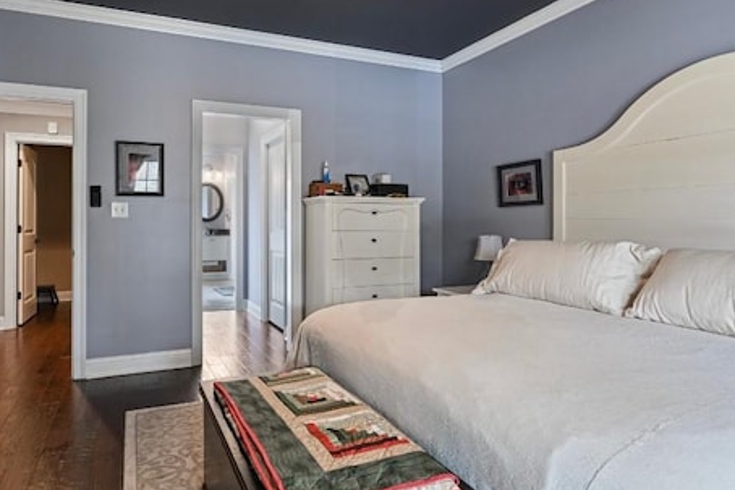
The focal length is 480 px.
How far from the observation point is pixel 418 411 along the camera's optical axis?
54.9 inches

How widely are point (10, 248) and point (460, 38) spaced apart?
4745mm

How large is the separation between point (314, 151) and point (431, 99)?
1280 mm

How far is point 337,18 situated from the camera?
3.48m

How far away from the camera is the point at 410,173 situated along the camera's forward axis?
4482 mm

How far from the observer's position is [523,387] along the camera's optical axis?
1.31 m

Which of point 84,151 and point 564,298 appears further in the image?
point 84,151

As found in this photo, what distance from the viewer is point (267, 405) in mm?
1497

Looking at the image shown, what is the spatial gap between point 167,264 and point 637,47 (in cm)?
337

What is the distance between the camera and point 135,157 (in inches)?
132

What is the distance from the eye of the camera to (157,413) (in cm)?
272

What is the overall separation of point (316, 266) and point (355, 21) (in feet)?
6.15

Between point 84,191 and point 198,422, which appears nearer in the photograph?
point 198,422

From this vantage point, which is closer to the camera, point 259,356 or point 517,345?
point 517,345

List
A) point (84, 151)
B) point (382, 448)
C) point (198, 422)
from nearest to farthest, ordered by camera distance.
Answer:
point (382, 448), point (198, 422), point (84, 151)

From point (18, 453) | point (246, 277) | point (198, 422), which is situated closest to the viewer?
point (18, 453)

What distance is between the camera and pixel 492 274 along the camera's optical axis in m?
3.02

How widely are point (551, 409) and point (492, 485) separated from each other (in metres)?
0.22

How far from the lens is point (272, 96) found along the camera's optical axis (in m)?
3.84

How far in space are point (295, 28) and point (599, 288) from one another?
2772 mm

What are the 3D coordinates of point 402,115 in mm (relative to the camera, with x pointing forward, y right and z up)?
(4414, 301, 1183)

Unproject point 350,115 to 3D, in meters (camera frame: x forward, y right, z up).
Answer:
(4.18, -0.16, 1.13)

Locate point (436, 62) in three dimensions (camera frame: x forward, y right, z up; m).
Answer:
(4.50, 0.62, 1.69)
